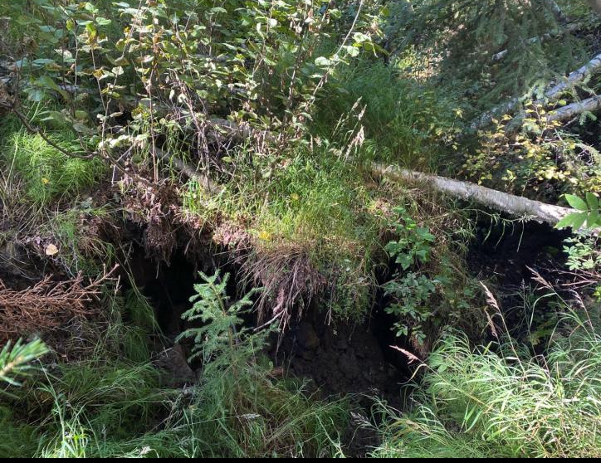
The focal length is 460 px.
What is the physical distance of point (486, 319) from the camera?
3.21m

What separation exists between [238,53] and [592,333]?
9.81 ft

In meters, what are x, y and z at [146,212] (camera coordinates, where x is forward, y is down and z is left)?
(3.09, -0.13, 1.03)

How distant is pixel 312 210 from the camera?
3.07 metres

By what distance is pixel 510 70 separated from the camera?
11.1 ft

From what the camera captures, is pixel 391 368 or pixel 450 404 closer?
pixel 450 404

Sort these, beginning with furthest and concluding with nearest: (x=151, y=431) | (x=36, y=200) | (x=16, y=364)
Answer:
(x=36, y=200)
(x=151, y=431)
(x=16, y=364)

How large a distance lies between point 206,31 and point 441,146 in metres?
1.96

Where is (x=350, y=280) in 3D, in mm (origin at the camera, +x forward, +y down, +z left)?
(2980, 321, -327)

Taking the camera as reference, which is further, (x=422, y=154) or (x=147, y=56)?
(x=422, y=154)

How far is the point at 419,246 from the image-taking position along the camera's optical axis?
9.94 feet

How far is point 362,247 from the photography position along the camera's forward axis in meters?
3.05

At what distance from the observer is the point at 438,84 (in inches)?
149

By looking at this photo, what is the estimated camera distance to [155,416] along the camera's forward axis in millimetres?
2581

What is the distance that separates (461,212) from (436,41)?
1.39m

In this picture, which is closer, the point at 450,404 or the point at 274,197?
the point at 450,404

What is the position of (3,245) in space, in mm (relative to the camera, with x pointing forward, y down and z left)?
(2859, 84, 1835)

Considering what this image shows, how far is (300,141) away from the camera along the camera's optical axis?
9.89ft

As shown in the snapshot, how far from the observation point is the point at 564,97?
3.80 metres

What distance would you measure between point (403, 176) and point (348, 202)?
52 cm

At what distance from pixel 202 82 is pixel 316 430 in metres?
2.14

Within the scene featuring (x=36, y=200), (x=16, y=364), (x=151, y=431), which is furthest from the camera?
(x=36, y=200)

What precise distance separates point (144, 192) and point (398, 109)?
6.57 ft
